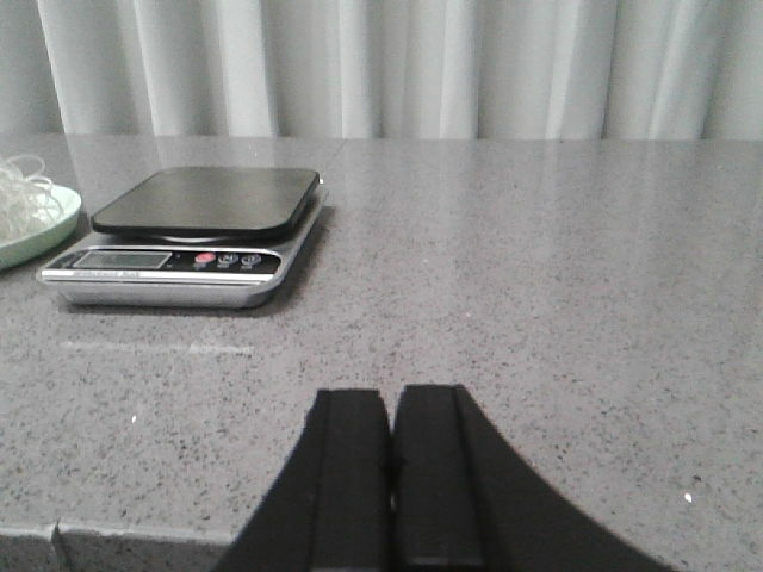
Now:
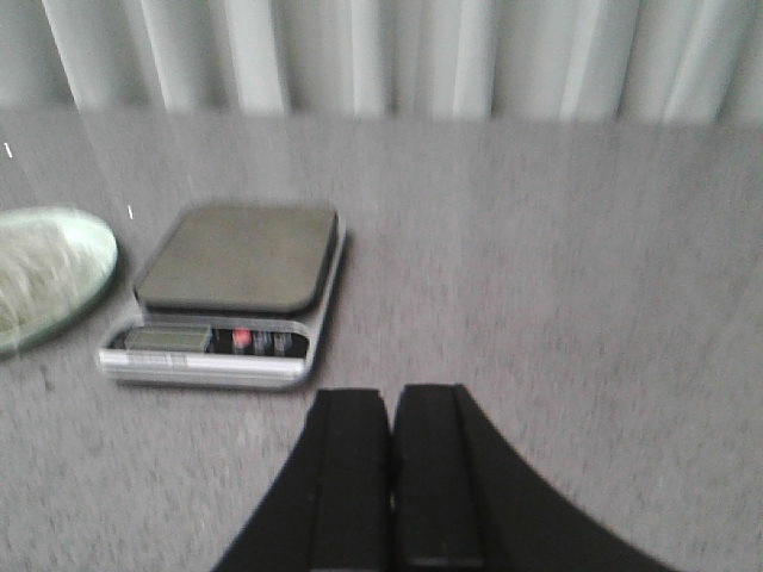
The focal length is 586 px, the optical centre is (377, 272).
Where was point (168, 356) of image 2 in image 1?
[120, 272]
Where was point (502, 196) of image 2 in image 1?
[491, 183]
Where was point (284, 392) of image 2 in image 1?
[248, 309]
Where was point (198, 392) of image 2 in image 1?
[150, 313]
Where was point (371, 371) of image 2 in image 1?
[349, 299]
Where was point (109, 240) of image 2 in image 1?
[73, 200]
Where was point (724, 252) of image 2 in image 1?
[727, 215]
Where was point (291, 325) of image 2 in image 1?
[261, 251]
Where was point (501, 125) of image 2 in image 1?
[487, 142]
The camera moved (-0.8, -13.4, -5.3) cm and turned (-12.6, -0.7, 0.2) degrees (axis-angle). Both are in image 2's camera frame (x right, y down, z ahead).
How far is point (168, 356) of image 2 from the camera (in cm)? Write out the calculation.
In image 1: (120, 272)
Lens distortion: small
Without the rotation = (120, 272) rotated by (12.6, 0.7, -0.2) degrees = (122, 142)
Shift in y = 142 - 356 = -214 px
Pixels from centre = 142 - 272 = -130 px
Depth = (focal length × move down - pixels from centre × move ahead) / shift = (586 × (-13.4) - (-130) × (-5.3)) / (-214) = (-7852.4 - 689) / (-214) = -8541.4 / (-214) = 39.9 cm
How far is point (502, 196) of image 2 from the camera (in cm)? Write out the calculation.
In image 1: (491, 183)
Lens distortion: small
Without the rotation = (491, 183) rotated by (12.6, 0.7, -0.2) degrees = (505, 43)
Shift in y = 43 - 196 = -153 px
Pixels from centre = 43 - 272 = -229 px
Depth = (focal length × move down - pixels from centre × move ahead) / shift = (586 × (-13.4) - (-229) × (-5.3)) / (-153) = (-7852.4 - 1213.7) / (-153) = -9066.1 / (-153) = 59.3 cm
